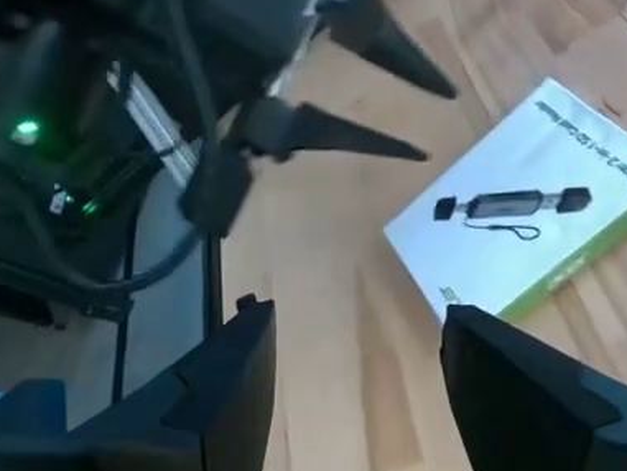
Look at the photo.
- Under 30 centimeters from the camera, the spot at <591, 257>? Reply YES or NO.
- YES
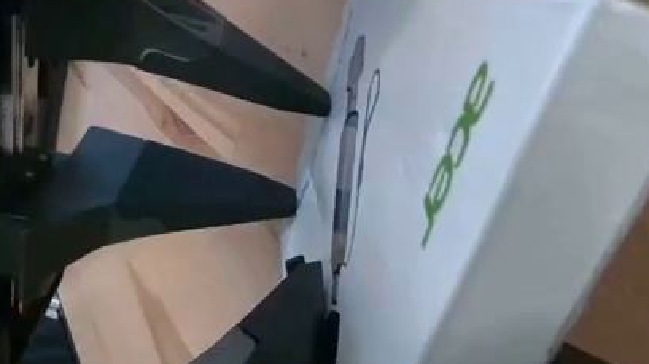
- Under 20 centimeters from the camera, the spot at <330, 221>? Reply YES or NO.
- YES
